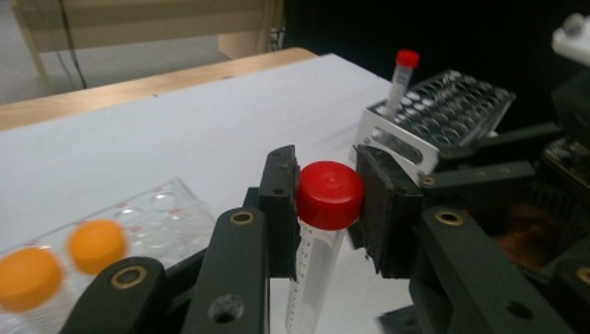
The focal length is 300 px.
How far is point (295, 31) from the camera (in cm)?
151.8
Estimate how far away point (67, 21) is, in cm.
119.8
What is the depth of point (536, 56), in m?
0.770
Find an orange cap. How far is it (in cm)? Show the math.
Location: (31, 274)
Endpoints: (31, 248), (31, 308)
Span in pixels = 308 - 248 = 60 px
Actual span ≈ 2.1 cm
Distance from the camera = focal length * actual span / span in pixels = 300 * 2.1 / 60 = 10.5 cm
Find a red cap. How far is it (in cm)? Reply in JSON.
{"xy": [330, 191], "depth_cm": 9.5}
